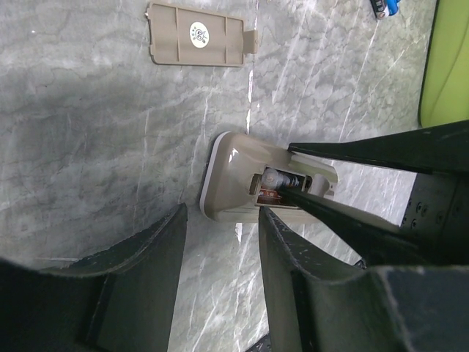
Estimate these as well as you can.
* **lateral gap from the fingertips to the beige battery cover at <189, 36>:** 0.6 in to the left
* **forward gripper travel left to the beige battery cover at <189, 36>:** 2.1 in
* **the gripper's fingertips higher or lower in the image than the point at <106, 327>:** higher
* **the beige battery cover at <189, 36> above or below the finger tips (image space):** above
